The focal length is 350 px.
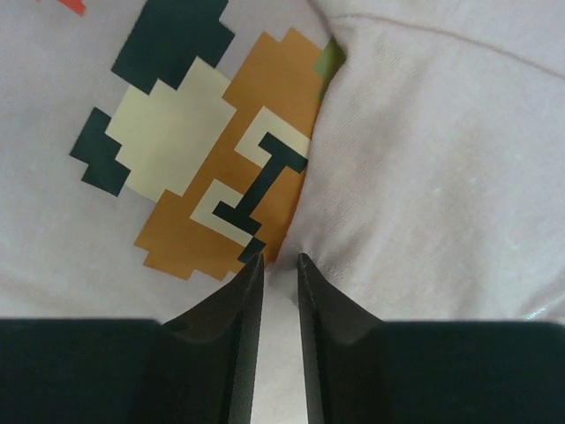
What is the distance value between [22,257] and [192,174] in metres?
0.078

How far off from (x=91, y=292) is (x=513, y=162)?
0.202m

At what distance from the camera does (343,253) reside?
16.7 centimetres

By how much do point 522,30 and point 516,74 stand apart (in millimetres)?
16

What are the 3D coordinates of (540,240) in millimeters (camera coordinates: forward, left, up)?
(186, -140, -13)

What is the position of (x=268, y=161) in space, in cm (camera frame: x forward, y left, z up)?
(14.0, 0.6, 2.2)

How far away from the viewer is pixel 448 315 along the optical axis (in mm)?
201

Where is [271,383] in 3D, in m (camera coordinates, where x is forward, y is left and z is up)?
(0.200, 0.007, -0.097)

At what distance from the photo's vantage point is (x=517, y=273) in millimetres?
194

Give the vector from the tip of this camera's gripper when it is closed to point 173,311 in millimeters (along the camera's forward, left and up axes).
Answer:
(14, 50, -26)

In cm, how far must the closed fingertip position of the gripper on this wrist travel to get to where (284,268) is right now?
1.7

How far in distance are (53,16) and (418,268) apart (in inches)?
7.22

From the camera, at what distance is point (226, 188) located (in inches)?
5.57

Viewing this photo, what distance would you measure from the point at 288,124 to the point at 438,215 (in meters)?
0.087

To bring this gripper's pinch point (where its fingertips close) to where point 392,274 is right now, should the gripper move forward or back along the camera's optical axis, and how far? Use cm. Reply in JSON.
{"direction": "forward", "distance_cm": 3.0}

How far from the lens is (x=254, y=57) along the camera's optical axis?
0.122m

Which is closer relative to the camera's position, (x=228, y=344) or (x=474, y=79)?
(x=228, y=344)

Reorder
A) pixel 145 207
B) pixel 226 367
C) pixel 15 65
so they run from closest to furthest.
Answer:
pixel 226 367
pixel 15 65
pixel 145 207

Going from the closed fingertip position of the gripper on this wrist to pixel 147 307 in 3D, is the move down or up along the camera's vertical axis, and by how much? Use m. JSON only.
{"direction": "down", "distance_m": 0.024}

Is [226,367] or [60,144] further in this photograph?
[60,144]

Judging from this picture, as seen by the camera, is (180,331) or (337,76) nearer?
(180,331)

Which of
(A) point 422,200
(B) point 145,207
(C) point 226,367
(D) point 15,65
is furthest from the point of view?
(A) point 422,200

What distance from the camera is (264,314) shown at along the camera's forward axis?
176 mm

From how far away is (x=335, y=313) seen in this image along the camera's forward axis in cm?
8.3

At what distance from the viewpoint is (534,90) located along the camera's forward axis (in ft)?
0.481

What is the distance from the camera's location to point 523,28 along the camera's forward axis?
5.29 inches

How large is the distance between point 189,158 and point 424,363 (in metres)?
0.119
